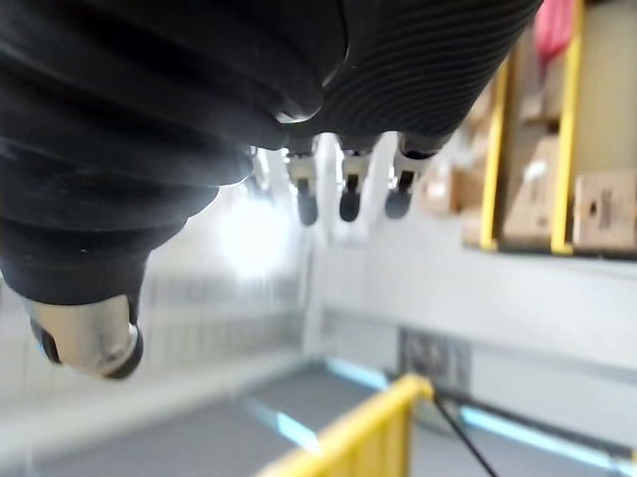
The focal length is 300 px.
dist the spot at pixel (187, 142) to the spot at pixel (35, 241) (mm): 43
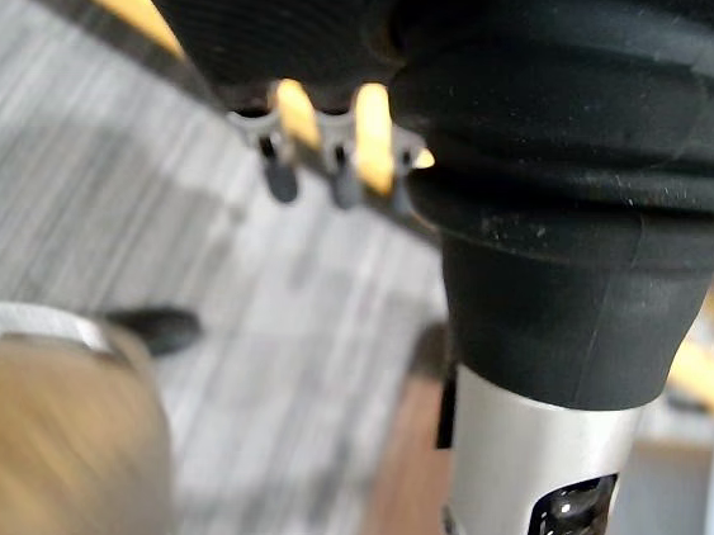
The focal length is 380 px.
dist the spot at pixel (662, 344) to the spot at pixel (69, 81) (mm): 661
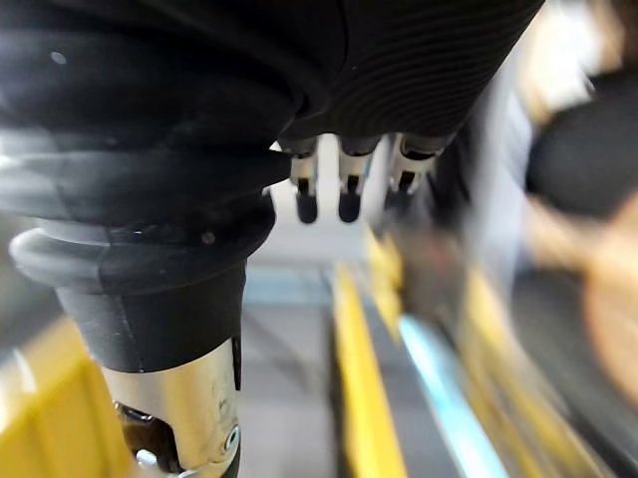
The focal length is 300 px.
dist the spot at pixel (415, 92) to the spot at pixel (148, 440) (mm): 112
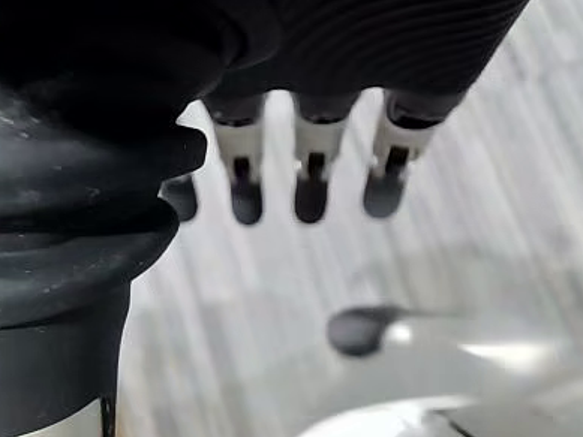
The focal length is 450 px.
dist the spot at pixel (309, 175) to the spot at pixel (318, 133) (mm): 35
